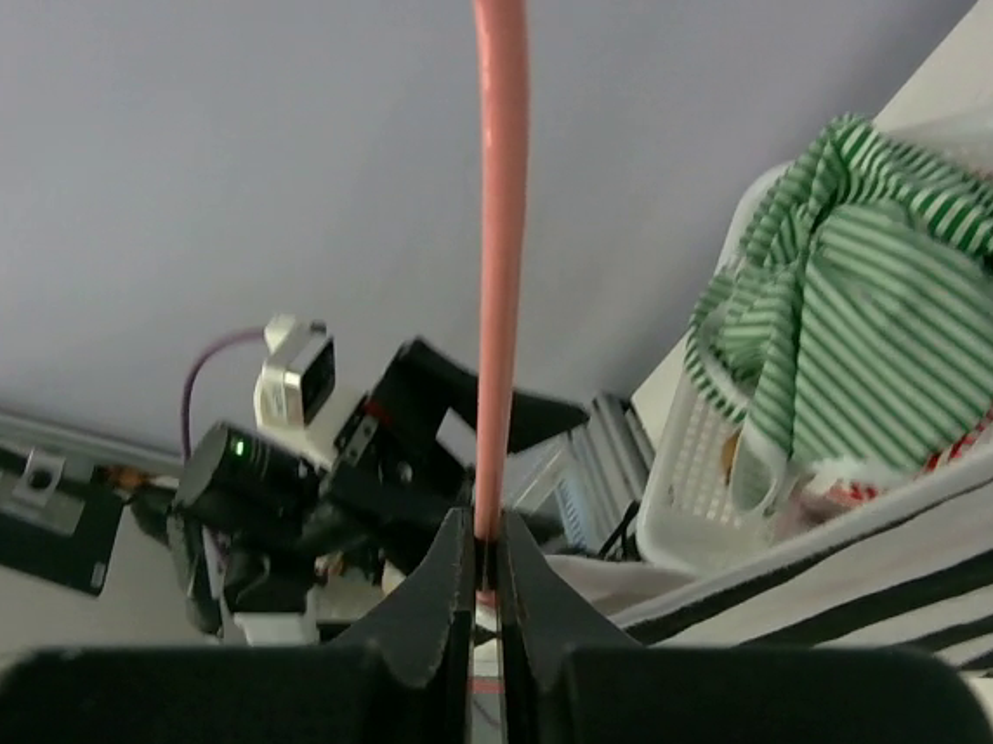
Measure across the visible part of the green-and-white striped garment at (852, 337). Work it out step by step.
Physical size ≈ 21.4 cm
Opposite edges: (794, 473), (933, 153)
Size in the image = √((933 - 794)² + (473 - 153)²) = 349 px
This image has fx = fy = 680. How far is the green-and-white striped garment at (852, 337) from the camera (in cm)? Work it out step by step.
Distance = focal length · physical size / size in the image = 680 · 21.4 / 349 = 41.7 cm
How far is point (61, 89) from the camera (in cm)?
54.2
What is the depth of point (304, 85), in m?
0.567
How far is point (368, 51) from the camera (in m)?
0.556
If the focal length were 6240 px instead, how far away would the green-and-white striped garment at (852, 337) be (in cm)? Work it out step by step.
Distance = focal length · physical size / size in the image = 6240 · 21.4 / 349 = 382.6 cm
